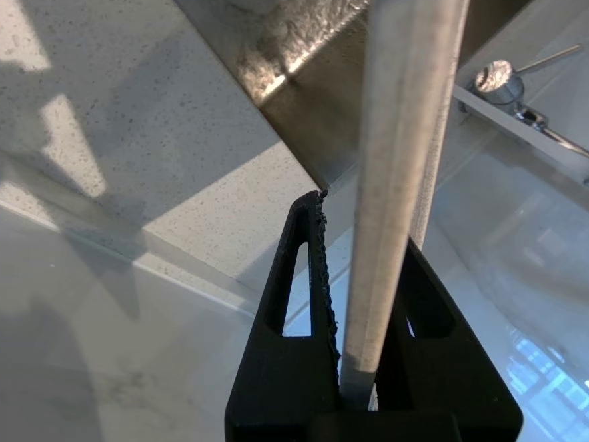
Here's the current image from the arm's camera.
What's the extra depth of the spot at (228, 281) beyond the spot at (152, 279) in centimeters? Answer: Close to 13.0 cm.
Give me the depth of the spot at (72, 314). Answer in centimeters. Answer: I'd estimate 27.7 cm.
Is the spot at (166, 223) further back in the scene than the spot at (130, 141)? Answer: Yep.
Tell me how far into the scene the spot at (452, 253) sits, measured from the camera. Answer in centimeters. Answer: Estimated at 55.4 cm.
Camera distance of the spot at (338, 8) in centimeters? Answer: About 64.4 cm from the camera.
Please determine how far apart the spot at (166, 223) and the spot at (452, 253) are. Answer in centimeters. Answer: Roughly 35.8 cm in a straight line.
